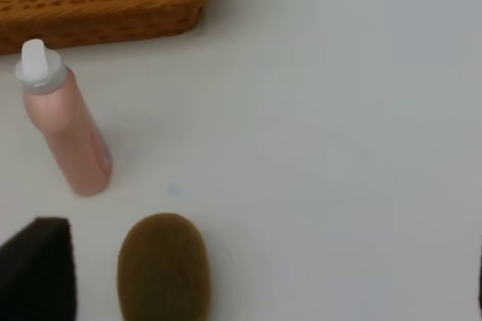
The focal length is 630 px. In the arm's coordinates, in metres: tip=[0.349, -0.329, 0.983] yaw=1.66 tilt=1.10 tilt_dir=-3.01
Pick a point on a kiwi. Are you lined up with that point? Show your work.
Kiwi: at (163, 271)
Going straight down, the gripper lands: below the image
Gap right in the image ≈ -0.081 m
Gap up in the image ≈ 0.102 m
Image right, in the arm's axes = (cos(yaw), sin(yaw)) = (cos(1.66), sin(1.66)) = (-0.089, 0.996)
Image up, in the arm's axes = (-sin(yaw), cos(yaw)) = (-0.996, -0.089)
Move = gap right × image right + gap up × image up = -0.081 × (-0.089, 0.996) + 0.102 × (-0.996, -0.089) = (-0.094, -0.090) m
Goal = tip + move = (0.349, -0.329) + (-0.094, -0.090) = (0.255, -0.419) m
Length of the move = √((-0.094)² + (-0.090)²) = 0.130 m
Lined up (within 0.02 m)? 0.130 ≥ 0.02, so no
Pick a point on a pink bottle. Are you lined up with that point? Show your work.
Pink bottle: at (66, 130)
Going straight down, the gripper lands: below the image
Gap right in the image ≈ -0.140 m
Gap up in the image ≈ 0.178 m
Image right, in the arm's axes = (cos(yaw), sin(yaw)) = (cos(1.66), sin(1.66)) = (-0.089, 0.996)
Image up, in the arm's axes = (-sin(yaw), cos(yaw)) = (-0.996, -0.089)
Move = gap right × image right + gap up × image up = -0.140 × (-0.089, 0.996) + 0.178 × (-0.996, -0.089) = (-0.165, -0.155) m
Goal = tip + move = (0.349, -0.329) + (-0.165, -0.155) = (0.184, -0.484) m
Length of the move = √((-0.165)² + (-0.155)²) = 0.226 m
Lined up (within 0.02 m)? 0.226 ≥ 0.02, so no
